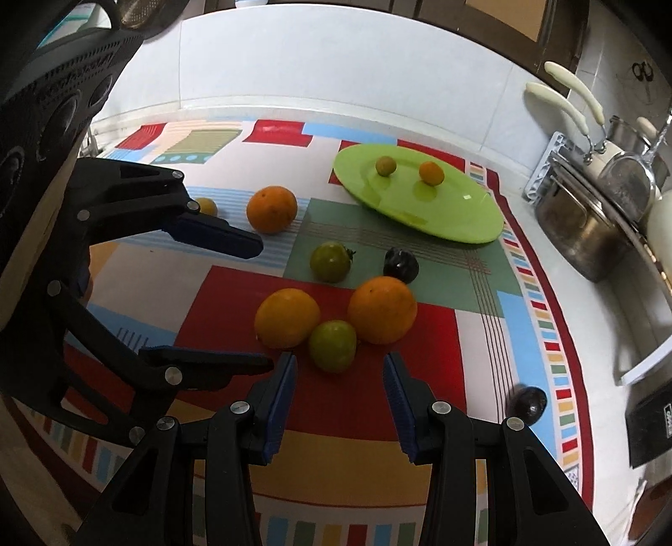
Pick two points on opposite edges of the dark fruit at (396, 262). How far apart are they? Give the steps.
True span ≈ 2.6 cm
Edges: (384, 258), (418, 271)
Span in pixels = √((418 − 384)² + (271 − 258)²) = 36 px
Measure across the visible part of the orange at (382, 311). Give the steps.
True span ≈ 3.7 cm
Edges: (365, 282), (399, 339)
Span in pixels = √((399 − 365)² + (339 − 282)²) = 66 px
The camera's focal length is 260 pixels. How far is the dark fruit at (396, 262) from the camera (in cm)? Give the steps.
Distance from the camera = focal length × true span / span in pixels = 260 × 2.6 / 36 = 18.8 cm
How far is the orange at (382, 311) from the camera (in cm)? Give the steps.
Distance from the camera = focal length × true span / span in pixels = 260 × 3.7 / 66 = 14.6 cm
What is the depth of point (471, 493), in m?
0.041
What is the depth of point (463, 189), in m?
0.308
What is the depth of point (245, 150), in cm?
30.6
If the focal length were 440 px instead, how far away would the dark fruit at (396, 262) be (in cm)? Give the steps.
Distance from the camera = focal length × true span / span in pixels = 440 × 2.6 / 36 = 31.8 cm
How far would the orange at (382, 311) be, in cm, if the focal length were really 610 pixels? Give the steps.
Distance from the camera = focal length × true span / span in pixels = 610 × 3.7 / 66 = 34.2 cm
